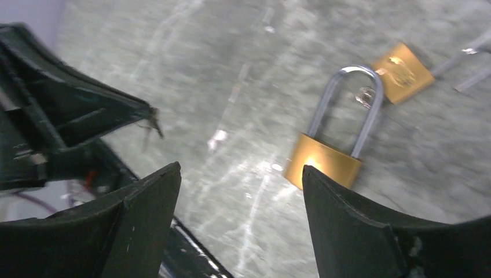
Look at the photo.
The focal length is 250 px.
Which half of the photo should I crop off to remove the shackle at (362, 69), right or left?
A: left
B: right
B
If the large brass padlock at (406, 76) were slid straight up to the top edge of the photo, would it still be in the right half?
A: yes
B: no
A
If I flick the large brass padlock at (406, 76) sideways toward whichever left-or-right border of the image is farthest, does it go left or right?
A: right
B: left
B
Cropping slivers off the image's upper edge, which object is lost sooner, the large brass padlock at (406, 76) or the larger padlock at (338, 164)?
A: the large brass padlock
B: the larger padlock
A
